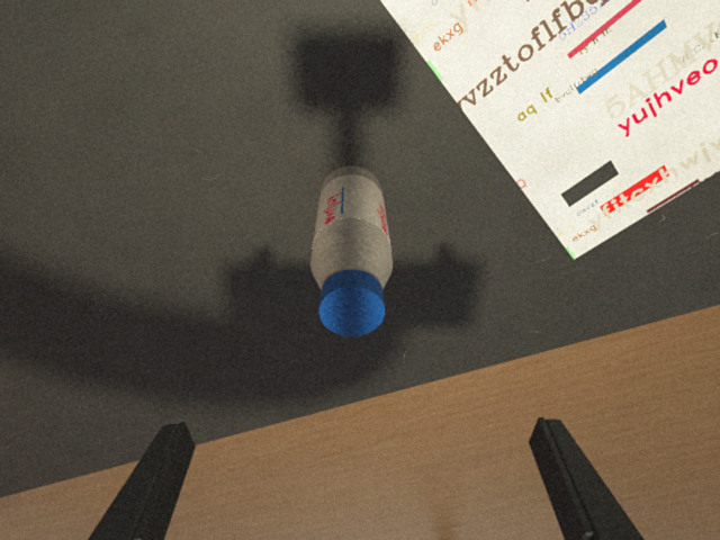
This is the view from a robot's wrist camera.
- the bottle near (351, 252) depth (cm): 19.6
- point-to-point distance point (95, 91)–the bottle near (351, 252) (cm): 18.9
- which farther point (95, 91) or point (151, 297): point (151, 297)
- point (417, 221) to point (689, 207) dist (cm): 19.7
- camera proximity point (689, 207) vs point (74, 357): point (689, 207)
- farthest of point (501, 263) and point (29, 115): point (501, 263)
- line length point (74, 357) to point (29, 115) (cm): 22.2
- 3D dist point (151, 297) to point (501, 263) (cm): 28.5
